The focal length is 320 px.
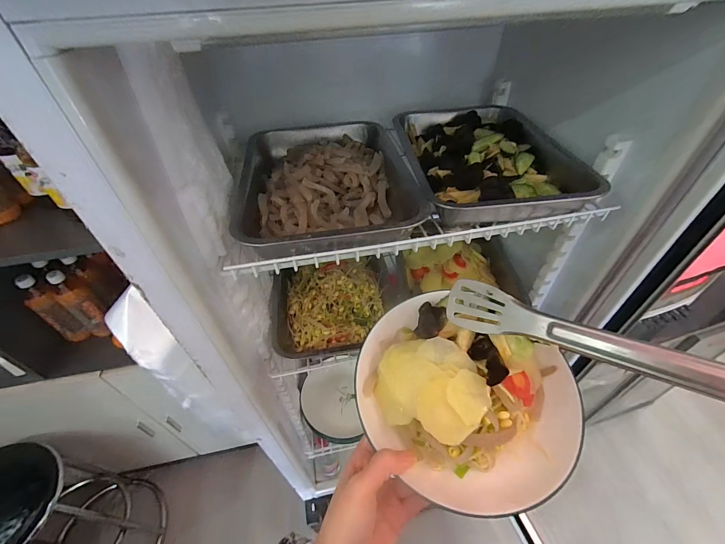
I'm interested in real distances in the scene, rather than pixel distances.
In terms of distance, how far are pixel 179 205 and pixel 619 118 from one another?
52.0cm

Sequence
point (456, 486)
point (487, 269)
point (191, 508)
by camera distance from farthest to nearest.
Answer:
1. point (191, 508)
2. point (487, 269)
3. point (456, 486)

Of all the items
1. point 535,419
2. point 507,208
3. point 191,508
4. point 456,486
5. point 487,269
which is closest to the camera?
point 456,486

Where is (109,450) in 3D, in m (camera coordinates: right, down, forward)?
(-0.870, 0.613, 1.108)

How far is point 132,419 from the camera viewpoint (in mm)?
1102

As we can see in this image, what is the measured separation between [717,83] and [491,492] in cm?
42.1

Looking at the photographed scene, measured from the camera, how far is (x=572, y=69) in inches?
18.43

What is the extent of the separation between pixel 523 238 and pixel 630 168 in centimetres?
22.5

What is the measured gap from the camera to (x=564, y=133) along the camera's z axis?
486 millimetres

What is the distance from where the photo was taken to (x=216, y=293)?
1.240 feet

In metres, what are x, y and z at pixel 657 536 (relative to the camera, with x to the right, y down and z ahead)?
(1.036, 0.930, 1.133)

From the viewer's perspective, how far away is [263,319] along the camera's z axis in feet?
1.607

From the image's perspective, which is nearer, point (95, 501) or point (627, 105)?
point (627, 105)

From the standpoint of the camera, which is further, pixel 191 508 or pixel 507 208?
pixel 191 508

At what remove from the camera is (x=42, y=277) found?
760mm

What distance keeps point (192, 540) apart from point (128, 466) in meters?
0.361

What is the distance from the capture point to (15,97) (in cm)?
18.9

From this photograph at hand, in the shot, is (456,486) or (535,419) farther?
(535,419)

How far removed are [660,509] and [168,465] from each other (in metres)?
1.872

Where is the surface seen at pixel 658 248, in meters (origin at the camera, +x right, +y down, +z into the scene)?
(0.354, -0.028, 0.386)

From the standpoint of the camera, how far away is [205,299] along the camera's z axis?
35.8cm

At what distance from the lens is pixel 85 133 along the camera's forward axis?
21.1 centimetres

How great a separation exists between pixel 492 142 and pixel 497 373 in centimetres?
35.1
